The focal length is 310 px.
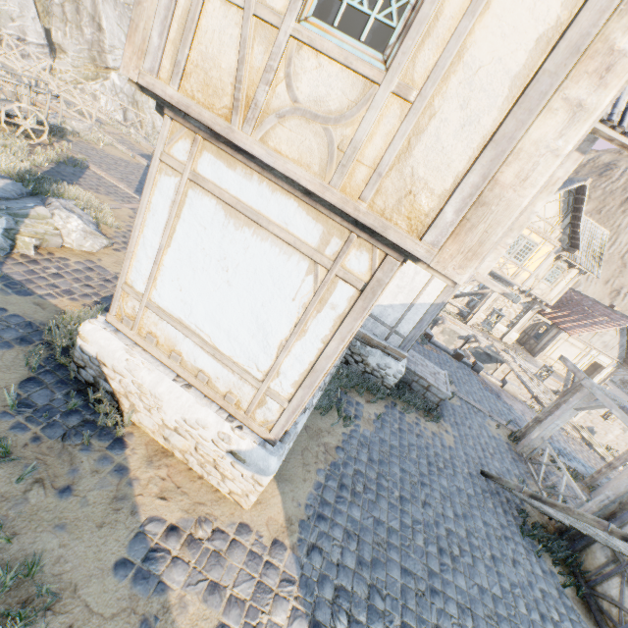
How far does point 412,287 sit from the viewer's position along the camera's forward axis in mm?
7906

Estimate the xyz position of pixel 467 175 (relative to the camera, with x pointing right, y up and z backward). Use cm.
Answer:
(123, 111, -251)

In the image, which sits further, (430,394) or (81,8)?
(81,8)

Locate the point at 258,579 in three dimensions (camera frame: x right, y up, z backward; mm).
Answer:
(-661, -3167, -3746)

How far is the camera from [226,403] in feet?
13.8

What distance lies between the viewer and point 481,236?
8.63ft

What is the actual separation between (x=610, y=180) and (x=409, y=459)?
341 ft

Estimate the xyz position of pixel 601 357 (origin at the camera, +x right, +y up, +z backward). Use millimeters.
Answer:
(22423, -3411, -24531)

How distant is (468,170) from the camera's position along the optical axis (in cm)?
251

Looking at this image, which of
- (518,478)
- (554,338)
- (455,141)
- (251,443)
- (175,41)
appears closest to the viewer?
(455,141)

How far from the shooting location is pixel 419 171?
2.64 metres

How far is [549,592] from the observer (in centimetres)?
584

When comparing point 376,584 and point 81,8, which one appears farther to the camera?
point 81,8

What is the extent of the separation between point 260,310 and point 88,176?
11261mm

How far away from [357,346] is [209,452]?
515 cm

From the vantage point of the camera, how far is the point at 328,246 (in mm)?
3258

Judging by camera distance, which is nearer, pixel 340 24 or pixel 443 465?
pixel 340 24

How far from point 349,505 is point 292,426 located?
1873 mm

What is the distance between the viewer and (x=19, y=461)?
11.6ft

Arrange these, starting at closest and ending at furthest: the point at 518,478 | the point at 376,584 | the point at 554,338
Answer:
the point at 376,584
the point at 518,478
the point at 554,338

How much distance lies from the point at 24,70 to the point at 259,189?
20.0m

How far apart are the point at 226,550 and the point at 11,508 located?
229cm

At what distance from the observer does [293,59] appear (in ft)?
8.90
